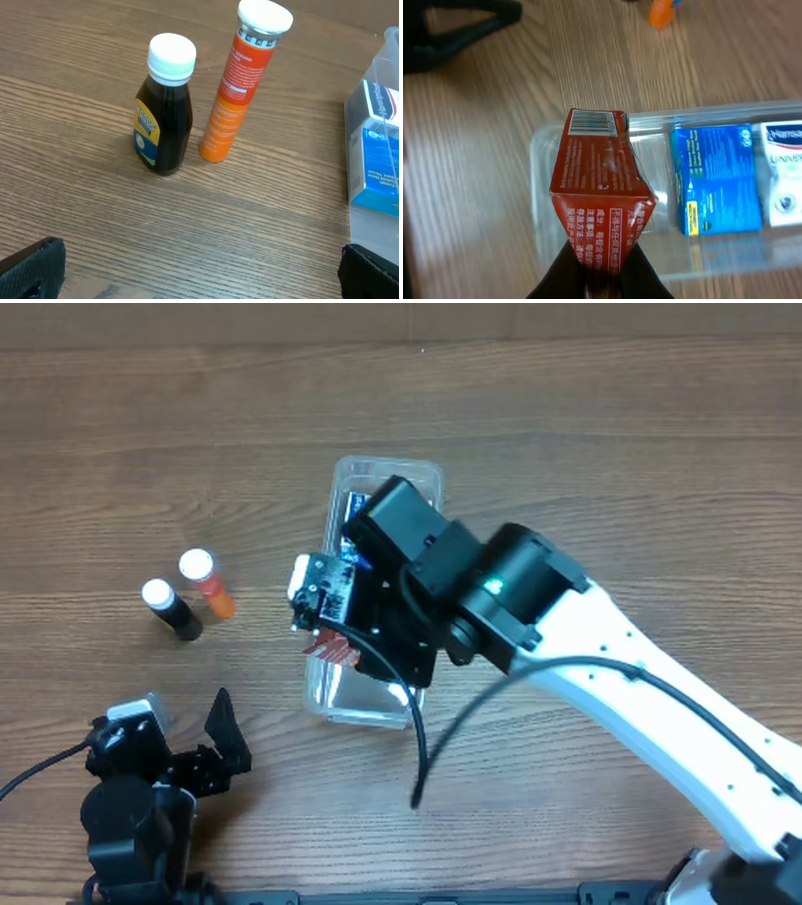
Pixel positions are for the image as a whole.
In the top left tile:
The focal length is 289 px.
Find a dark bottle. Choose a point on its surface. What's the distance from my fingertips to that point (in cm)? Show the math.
Where the fingertips would meet: at (198, 254), depth ≈ 9.5 cm
Dark bottle: at (163, 107), depth ≈ 19.7 cm
Forward = object depth − fingertip depth = 19.7 − 9.5 = 10.2 cm
Right of the fingertips ≈ -2.5 cm
Down from the fingertips ≈ -6.4 cm
Straight-line distance = √(forward² + right² + down²) = √(10.2² + (-2.5)² + (-6.4)²) = 12.3 cm
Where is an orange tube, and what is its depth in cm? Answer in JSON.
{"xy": [240, 81], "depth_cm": 19.9}
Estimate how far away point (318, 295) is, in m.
0.214
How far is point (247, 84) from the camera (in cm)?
20.1
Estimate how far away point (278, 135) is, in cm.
31.4
